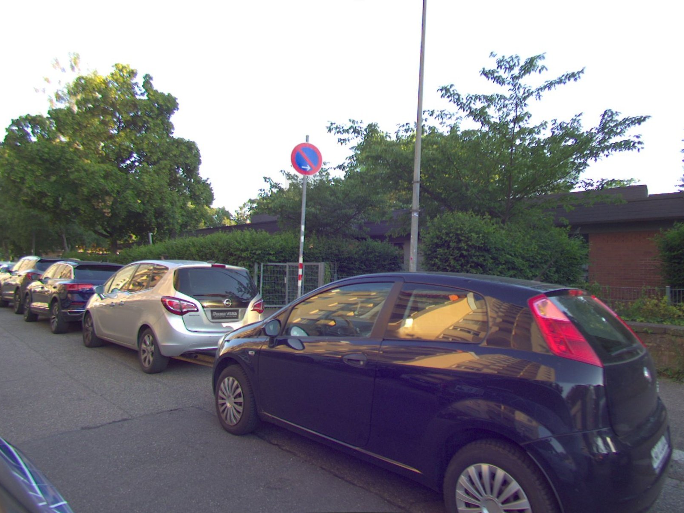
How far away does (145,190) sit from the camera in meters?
22.1

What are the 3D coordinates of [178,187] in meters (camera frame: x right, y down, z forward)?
(-10.33, -4.24, 27.52)

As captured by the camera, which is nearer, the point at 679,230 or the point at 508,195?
the point at 508,195

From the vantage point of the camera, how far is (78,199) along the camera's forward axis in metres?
22.9

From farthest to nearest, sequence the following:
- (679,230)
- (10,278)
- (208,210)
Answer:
(208,210), (10,278), (679,230)

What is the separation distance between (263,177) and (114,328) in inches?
452

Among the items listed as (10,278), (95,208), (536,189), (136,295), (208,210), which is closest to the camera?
(136,295)

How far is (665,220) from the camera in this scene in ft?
46.0

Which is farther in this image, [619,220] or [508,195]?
[619,220]

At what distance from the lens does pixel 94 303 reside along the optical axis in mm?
7659

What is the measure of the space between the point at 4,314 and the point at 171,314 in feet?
34.5

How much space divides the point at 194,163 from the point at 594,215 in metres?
21.2

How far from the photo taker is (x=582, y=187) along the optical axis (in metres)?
10.7

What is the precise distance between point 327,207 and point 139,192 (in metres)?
11.1

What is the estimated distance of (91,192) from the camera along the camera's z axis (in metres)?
22.0

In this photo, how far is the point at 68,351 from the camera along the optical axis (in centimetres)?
764

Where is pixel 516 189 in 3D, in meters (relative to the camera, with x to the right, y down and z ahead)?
(4.33, -1.62, 10.38)

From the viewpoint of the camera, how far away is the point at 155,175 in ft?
76.8

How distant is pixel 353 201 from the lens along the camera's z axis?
645 inches

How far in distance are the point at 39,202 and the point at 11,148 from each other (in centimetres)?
329

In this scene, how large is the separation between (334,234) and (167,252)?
7127 mm

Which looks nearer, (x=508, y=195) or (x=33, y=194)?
(x=508, y=195)

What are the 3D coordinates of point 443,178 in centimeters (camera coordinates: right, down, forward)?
(285, -211, 1177)
